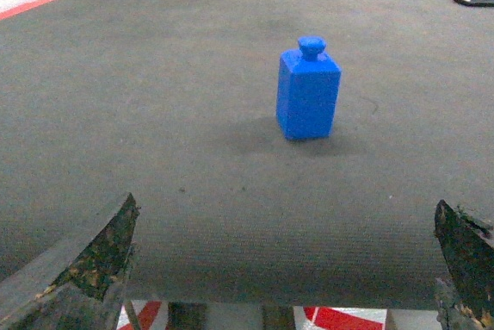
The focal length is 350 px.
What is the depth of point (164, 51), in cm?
53.9
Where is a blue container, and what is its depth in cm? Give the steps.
Pixel: (309, 76)
Endpoints: (305, 138), (312, 36)
Apparent size = √((312 - 305)² + (138 - 36)²) = 102 px
Real size ≈ 9.5 cm
Depth = focal length × real size / apparent size = 350 × 9.5 / 102 = 32.6 cm
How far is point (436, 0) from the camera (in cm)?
102.0
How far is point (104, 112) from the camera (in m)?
0.367
